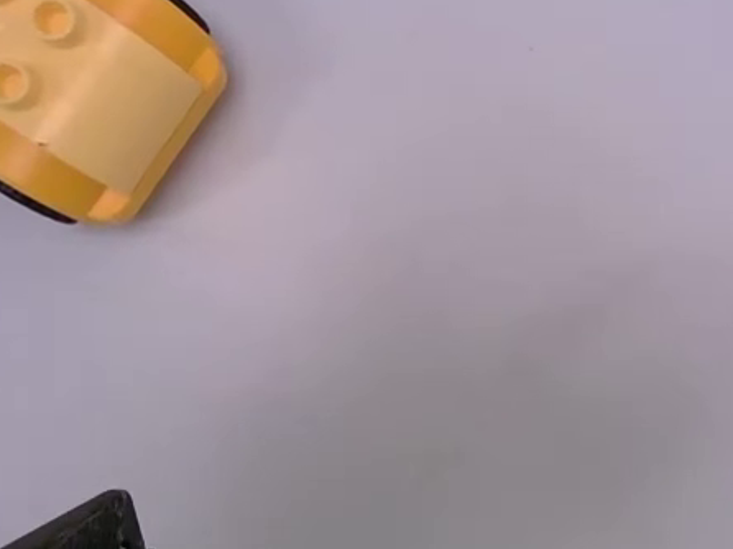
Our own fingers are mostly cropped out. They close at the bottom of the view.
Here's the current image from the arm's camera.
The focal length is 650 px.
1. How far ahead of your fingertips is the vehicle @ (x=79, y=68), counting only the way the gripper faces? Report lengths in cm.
Approximately 7.2 cm.
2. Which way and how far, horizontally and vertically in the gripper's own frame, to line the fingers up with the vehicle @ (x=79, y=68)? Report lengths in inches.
Left: 3.1 in, up: 2.2 in.
